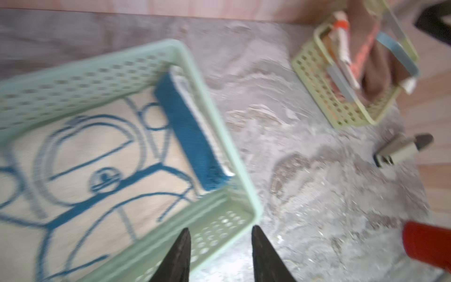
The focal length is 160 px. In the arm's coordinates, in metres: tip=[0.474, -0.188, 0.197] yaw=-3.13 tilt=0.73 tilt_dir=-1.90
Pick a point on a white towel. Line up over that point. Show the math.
White towel: pixel (97, 176)
Spot straight below the gripper: (188, 201)
Gap right in the image ≈ -0.124 m
Gap up in the image ≈ 0.036 m
Image right, in the arm's axes = (cos(yaw), sin(yaw)) = (cos(-3.13), sin(-3.13)) = (-1.000, -0.012)
Image up, in the arm's axes = (-sin(yaw), cos(yaw)) = (0.012, -1.000)
Move = gap right × image right + gap up × image up = -0.124 × (-1.000, -0.012) + 0.036 × (0.012, -1.000) = (0.124, -0.035) m
Target = tip + move = (0.474, -0.188) + (0.124, -0.035) = (0.598, -0.223) m
Length of the move = √(0.124² + (-0.035)²) = 0.129 m
Already lined up (within 0.02 m)? 0.129 ≥ 0.02, so no
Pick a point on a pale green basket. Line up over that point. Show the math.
Pale green basket: pixel (43, 96)
Spot straight below the gripper: (188, 201)
Gap right in the image ≈ -0.177 m
Gap up in the image ≈ 0.121 m
Image right, in the arm's axes = (cos(yaw), sin(yaw)) = (cos(-3.13), sin(-3.13)) = (-1.000, -0.012)
Image up, in the arm's axes = (-sin(yaw), cos(yaw)) = (0.012, -1.000)
Move = gap right × image right + gap up × image up = -0.177 × (-1.000, -0.012) + 0.121 × (0.012, -1.000) = (0.178, -0.119) m
Target = tip + move = (0.474, -0.188) + (0.178, -0.119) = (0.652, -0.307) m
Length of the move = √(0.178² + (-0.119)²) = 0.214 m
Already lined up (within 0.02 m)? 0.214 ≥ 0.02, so no
